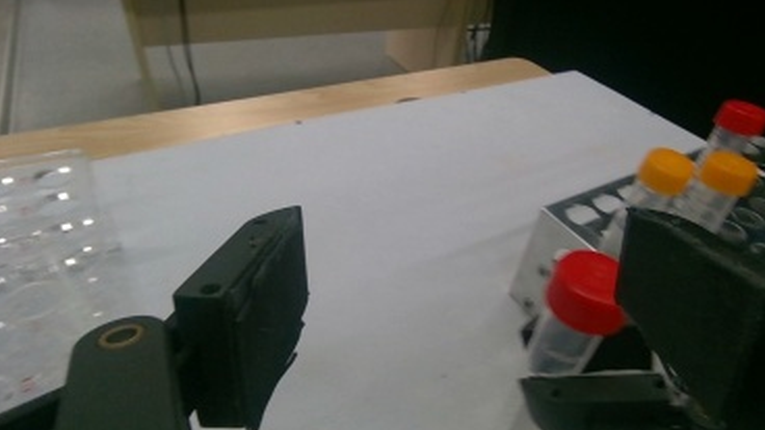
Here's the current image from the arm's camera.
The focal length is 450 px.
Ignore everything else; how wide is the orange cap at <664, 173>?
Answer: Approx. 20 mm.
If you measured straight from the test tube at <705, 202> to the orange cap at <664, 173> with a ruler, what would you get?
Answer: Approx. 32 mm.
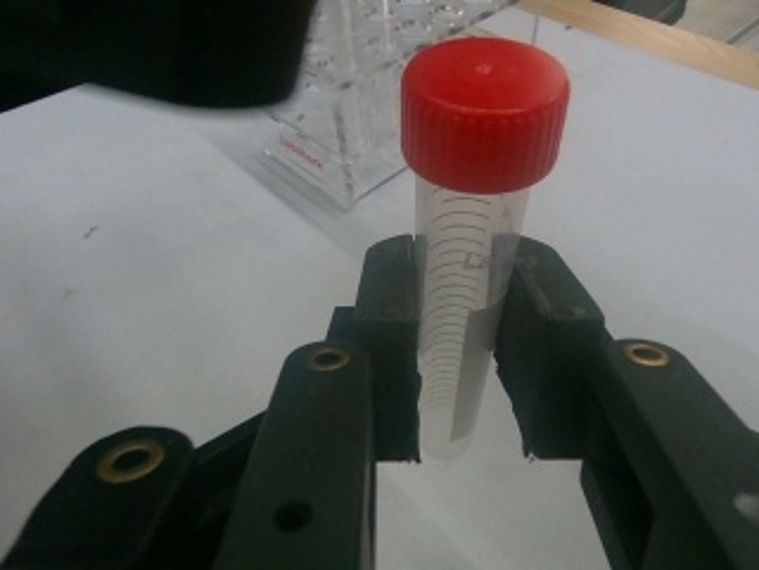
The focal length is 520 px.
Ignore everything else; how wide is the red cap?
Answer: Approx. 20 mm.
